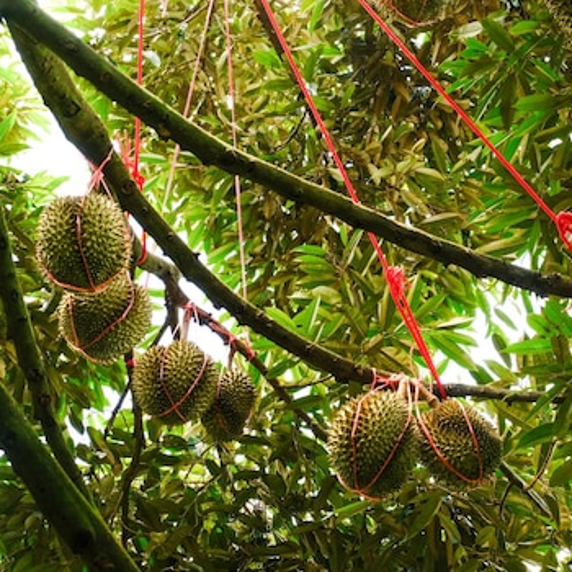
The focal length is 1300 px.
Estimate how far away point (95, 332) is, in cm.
311.1
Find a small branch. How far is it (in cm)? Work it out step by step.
Pixel: (159, 229)
Endpoints: (12, 33), (536, 396)
Span in pixels = √((536 - 12)² + (396 - 33)²) = 637 px
Real span ≈ 146.4 cm
Distance from the camera = focal length · real span / span in pixels = 1300 · 146.4 / 637 = 298.8 cm
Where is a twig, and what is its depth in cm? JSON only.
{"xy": [5, 268], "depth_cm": 292.2}
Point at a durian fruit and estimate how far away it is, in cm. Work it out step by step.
Pixel: (373, 443)
Endpoints: (370, 496), (376, 391)
Span in pixels = √((376 - 370)² + (496 - 391)²) = 105 px
Real span ≈ 23.0 cm
Distance from the camera = focal length · real span / span in pixels = 1300 · 23.0 / 105 = 284.8 cm
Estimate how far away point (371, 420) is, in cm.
283.3
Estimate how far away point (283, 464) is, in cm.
375.0
